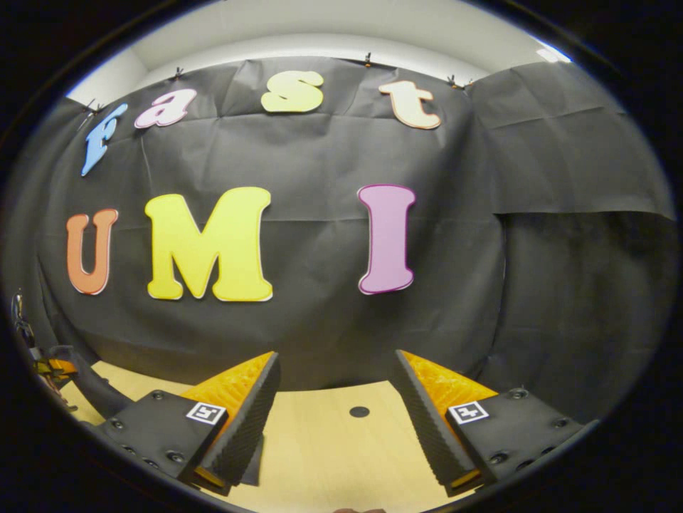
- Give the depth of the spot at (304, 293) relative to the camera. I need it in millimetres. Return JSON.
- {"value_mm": 596}
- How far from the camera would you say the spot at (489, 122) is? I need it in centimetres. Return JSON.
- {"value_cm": 63.8}
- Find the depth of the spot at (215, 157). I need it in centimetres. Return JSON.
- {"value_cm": 53.8}
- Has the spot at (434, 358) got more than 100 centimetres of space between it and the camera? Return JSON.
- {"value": false}
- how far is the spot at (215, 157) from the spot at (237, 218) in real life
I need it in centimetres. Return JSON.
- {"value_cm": 23.7}
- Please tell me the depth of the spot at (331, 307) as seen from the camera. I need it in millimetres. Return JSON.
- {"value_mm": 617}
